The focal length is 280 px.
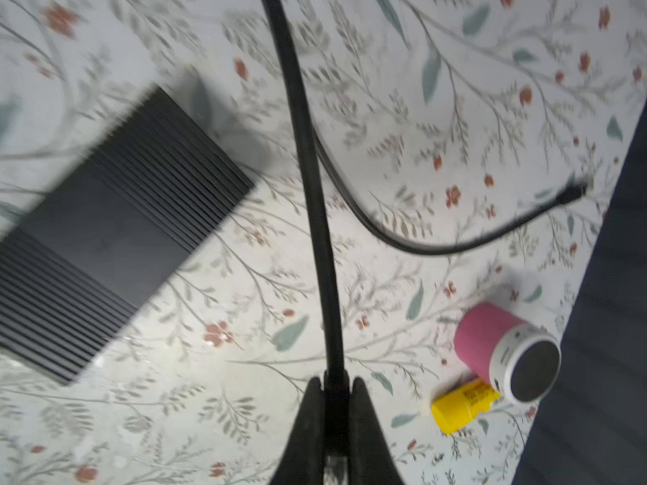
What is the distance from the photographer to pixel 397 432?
0.265m

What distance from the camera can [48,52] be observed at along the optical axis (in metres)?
0.143

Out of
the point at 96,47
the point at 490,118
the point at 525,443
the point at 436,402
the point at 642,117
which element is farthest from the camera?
the point at 525,443

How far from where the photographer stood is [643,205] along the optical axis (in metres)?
0.291

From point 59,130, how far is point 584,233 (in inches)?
17.46

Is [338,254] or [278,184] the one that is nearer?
[278,184]

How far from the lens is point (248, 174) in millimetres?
180

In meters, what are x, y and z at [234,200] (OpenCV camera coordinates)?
(-0.049, -0.022, 0.155)

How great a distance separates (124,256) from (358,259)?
145 mm

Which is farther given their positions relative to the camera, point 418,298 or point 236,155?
point 418,298

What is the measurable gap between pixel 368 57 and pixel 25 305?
9.10 inches

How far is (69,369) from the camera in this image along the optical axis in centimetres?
15.2

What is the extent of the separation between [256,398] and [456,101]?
0.265 m

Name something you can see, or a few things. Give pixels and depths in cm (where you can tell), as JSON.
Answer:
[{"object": "clear plug", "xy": [336, 465]}, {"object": "pink can", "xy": [501, 349], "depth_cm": 21.5}, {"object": "black cable", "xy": [314, 186]}, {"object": "yellow tube", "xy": [464, 405], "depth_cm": 25.4}]

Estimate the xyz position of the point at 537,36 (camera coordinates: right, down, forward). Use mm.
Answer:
(181, -162, 219)

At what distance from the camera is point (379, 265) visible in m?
0.222

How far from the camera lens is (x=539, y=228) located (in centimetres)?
26.4

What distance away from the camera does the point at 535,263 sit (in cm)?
27.2
